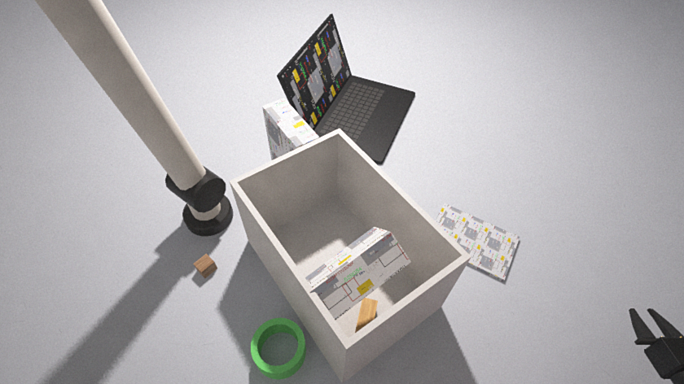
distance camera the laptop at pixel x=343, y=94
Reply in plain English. The distance between the camera and the laptop at pixel x=343, y=94 comes out to 123.5 centimetres.
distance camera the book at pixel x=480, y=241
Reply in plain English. The distance between the camera and the book at pixel x=480, y=241 comes out to 91.5 centimetres.
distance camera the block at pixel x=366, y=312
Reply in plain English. The distance between the camera and the block at pixel x=366, y=312 comes out to 76.6 centimetres.
